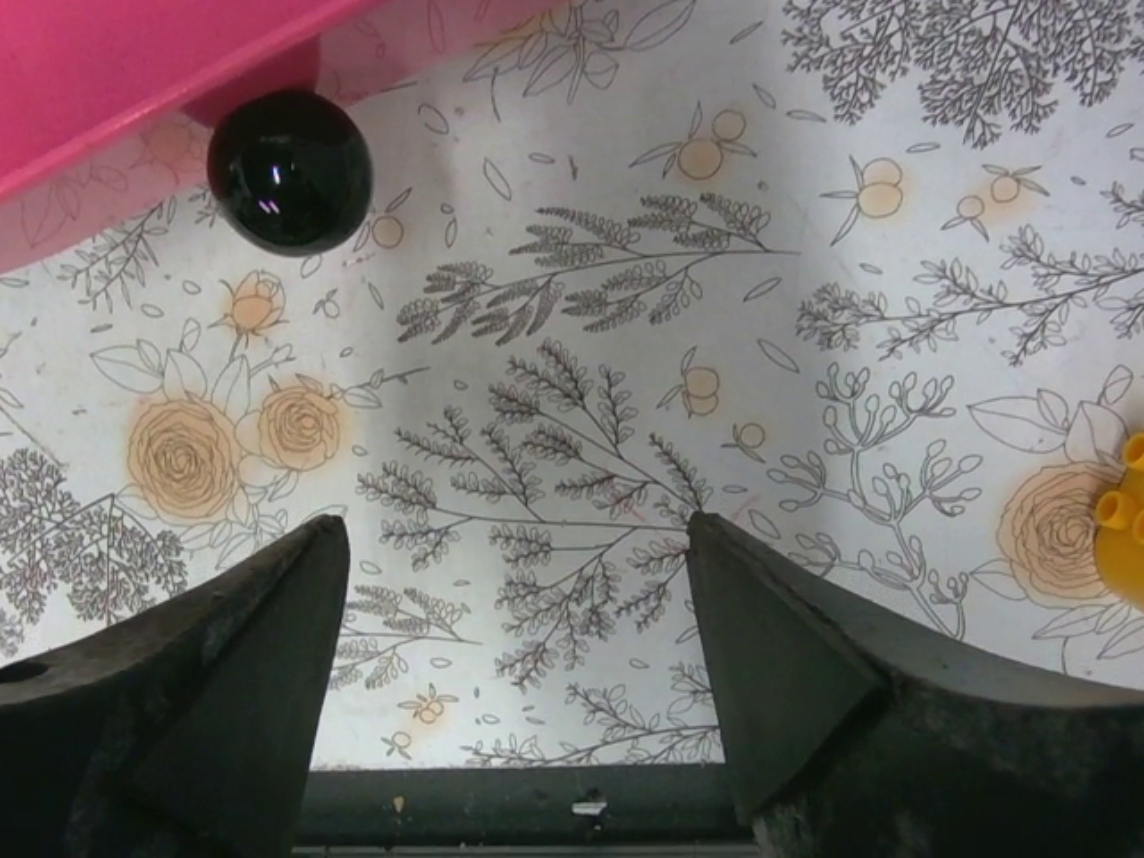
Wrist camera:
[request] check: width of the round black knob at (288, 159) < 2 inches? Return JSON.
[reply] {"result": true}
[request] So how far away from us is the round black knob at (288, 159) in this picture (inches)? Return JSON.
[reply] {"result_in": 5.4}
